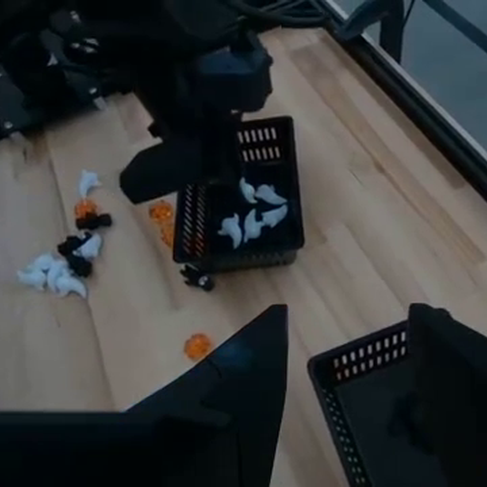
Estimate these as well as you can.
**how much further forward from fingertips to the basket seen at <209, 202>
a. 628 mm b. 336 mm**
b

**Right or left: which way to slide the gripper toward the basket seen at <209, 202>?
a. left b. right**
a

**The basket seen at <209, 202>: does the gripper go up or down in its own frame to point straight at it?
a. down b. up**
a

